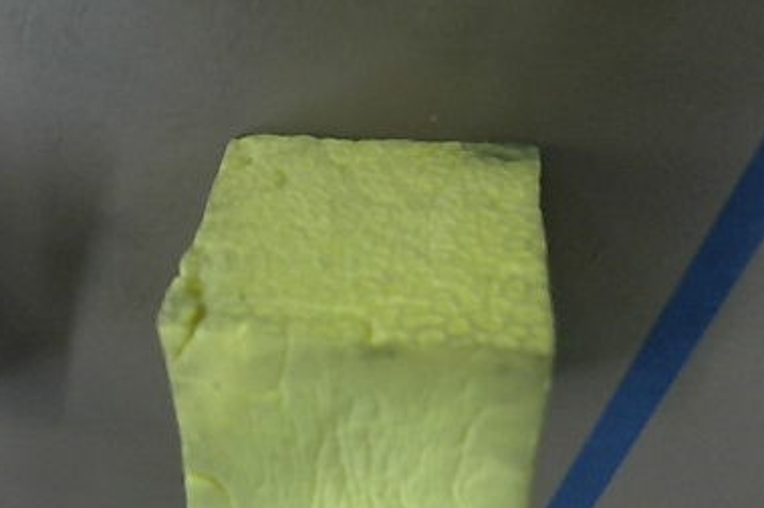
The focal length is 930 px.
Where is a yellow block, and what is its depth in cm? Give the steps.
Position in the image: (363, 373)
Edge pixels: (168, 369), (548, 386)
Apparent size = √((548 − 168)² + (386 − 369)²) = 380 px
Actual size ≈ 5.6 cm
Depth = focal length × actual size ÷ apparent size = 930 × 5.6 ÷ 380 = 13.7 cm
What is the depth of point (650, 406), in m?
0.204
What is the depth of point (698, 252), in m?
0.182
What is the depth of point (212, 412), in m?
0.144
